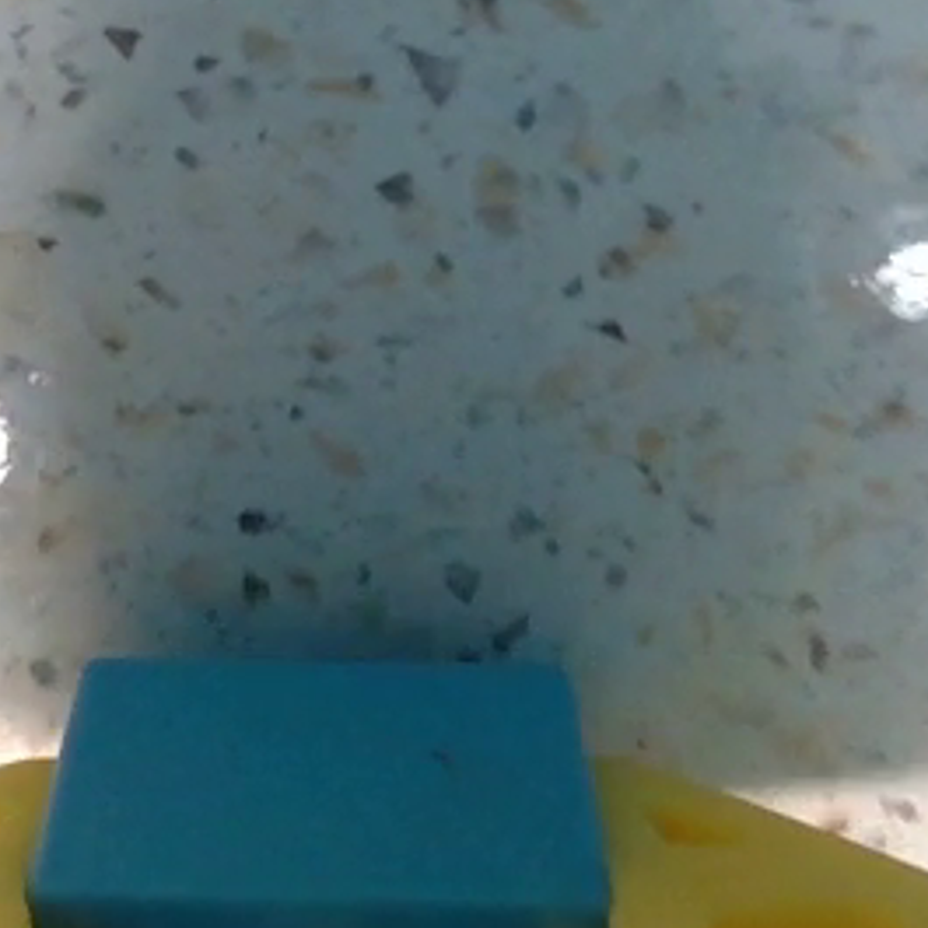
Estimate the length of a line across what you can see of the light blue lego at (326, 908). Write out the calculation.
Real size ≈ 3.0 cm
Endpoints: (33, 908), (607, 908)
Size in the image = 607 − 33 = 574 px
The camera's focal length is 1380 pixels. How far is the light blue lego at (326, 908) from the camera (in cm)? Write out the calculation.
Depth = focal length × real size ÷ size in the image = 1380 × 3.0 ÷ 574 = 7.2 cm
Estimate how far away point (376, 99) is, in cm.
7.8
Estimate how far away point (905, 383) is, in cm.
8.2
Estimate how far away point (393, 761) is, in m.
0.080
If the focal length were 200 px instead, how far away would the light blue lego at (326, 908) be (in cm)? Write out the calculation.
Depth = focal length × real size ÷ size in the image = 200 × 3.0 ÷ 574 = 1.0 cm
